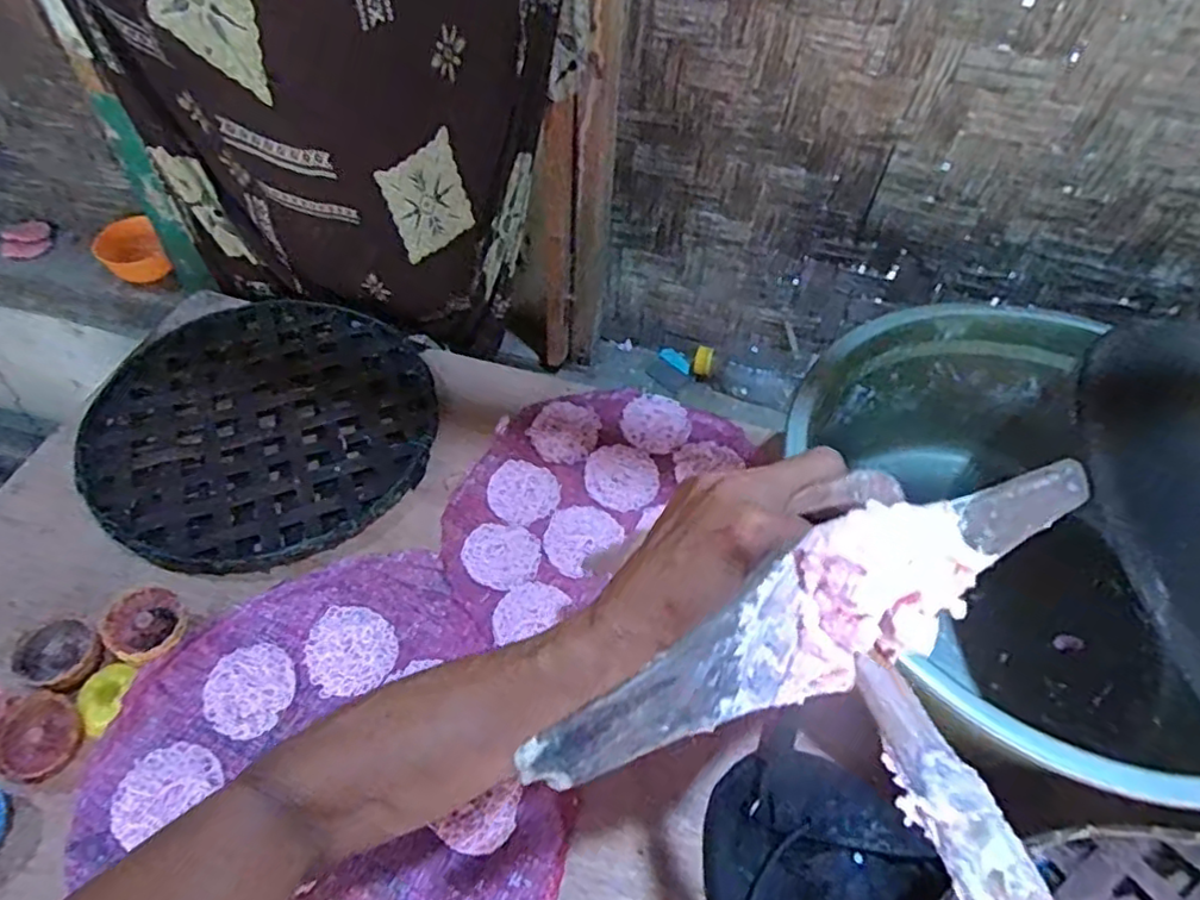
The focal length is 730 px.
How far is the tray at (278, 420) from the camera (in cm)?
78.6
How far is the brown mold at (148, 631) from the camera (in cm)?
60.4
